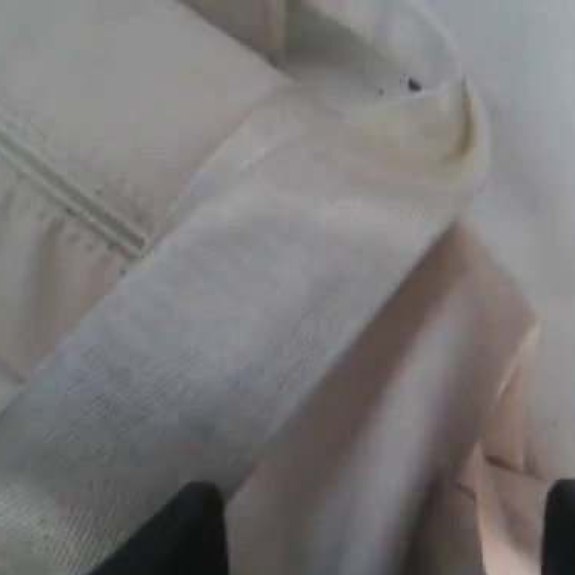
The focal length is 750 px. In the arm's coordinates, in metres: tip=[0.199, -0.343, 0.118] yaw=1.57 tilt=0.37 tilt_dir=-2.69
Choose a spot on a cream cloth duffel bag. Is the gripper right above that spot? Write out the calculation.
Cream cloth duffel bag: at (311, 345)
Going straight down, the gripper lands at: (382, 536)
Error right in the picture ≈ -0.012 m
Error up in the picture ≈ 0.030 m
Picture right, in the arm's axes = (cos(yaw), sin(yaw)) = (cos(1.57), sin(1.57)) = (0.001, 1.000)
Picture up, in the arm's axes = (-sin(yaw), cos(yaw)) = (-1.000, 0.001)
Move = error right × picture right + error up × picture up = -0.012 × (0.001, 1.000) + 0.030 × (-1.000, 0.001) = (-0.030, -0.012) m
Goal = tip + move = (0.199, -0.343) + (-0.030, -0.012) = (0.169, -0.355) m
Distance to move = √((-0.030)² + (-0.012)²) = 0.032 m
Lined up (within 0.02 m)? 0.032 ≥ 0.02, so no
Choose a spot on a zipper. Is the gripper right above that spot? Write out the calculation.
Zipper: at (106, 211)
Going straight down, the gripper lands at: (382, 536)
Error right in the picture ≈ -0.064 m
Error up in the picture ≈ 0.057 m
Picture right, in the arm's axes = (cos(yaw), sin(yaw)) = (cos(1.57), sin(1.57)) = (0.001, 1.000)
Picture up, in the arm's axes = (-sin(yaw), cos(yaw)) = (-1.000, 0.001)
Move = error right × picture right + error up × picture up = -0.064 × (0.001, 1.000) + 0.057 × (-1.000, 0.001) = (-0.057, -0.064) m
Goal = tip + move = (0.199, -0.343) + (-0.057, -0.064) = (0.142, -0.407) m
Distance to move = √((-0.057)² + (-0.064)²) = 0.086 m
Lined up (within 0.02 m)? 0.086 ≥ 0.02, so no
